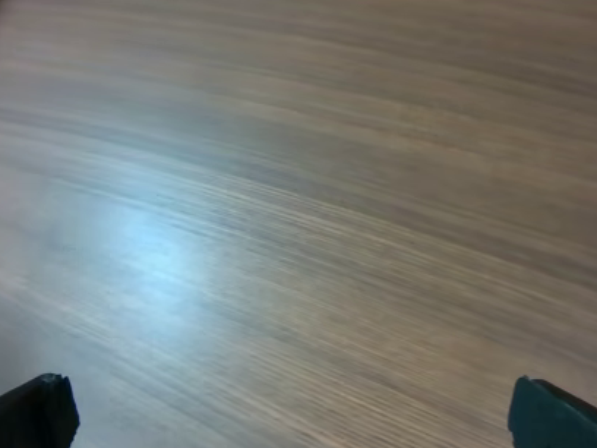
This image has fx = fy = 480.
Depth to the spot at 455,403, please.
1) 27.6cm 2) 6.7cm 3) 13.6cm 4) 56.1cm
1)
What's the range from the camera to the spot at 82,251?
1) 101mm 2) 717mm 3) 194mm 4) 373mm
4)
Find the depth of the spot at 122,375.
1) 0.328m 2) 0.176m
1)
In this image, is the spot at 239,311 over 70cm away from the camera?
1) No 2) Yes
1)
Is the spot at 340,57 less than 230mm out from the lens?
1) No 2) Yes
1)
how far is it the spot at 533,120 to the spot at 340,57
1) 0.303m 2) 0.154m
2)
